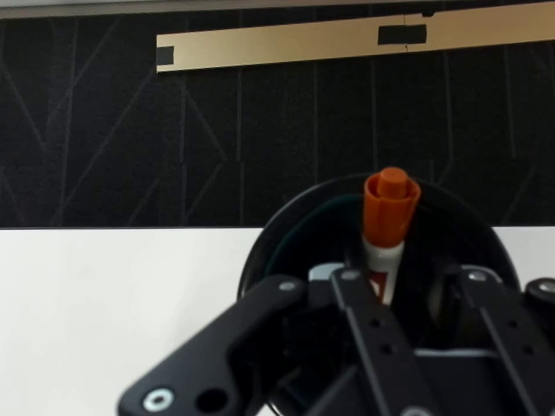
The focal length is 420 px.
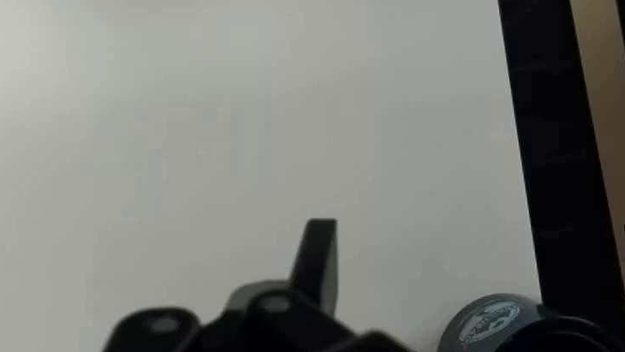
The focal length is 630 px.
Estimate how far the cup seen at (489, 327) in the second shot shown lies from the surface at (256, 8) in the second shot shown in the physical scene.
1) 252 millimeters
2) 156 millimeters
1
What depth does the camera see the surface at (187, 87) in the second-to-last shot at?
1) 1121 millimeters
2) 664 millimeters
1
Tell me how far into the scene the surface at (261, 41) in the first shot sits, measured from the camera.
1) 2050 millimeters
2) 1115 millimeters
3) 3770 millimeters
2
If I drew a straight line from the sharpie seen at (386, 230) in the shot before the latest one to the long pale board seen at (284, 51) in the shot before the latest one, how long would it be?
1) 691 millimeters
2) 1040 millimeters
2
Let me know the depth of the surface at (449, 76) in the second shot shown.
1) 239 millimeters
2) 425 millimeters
2
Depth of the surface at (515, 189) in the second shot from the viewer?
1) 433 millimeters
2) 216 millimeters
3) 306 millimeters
1
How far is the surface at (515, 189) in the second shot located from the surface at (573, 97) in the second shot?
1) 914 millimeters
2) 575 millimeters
1
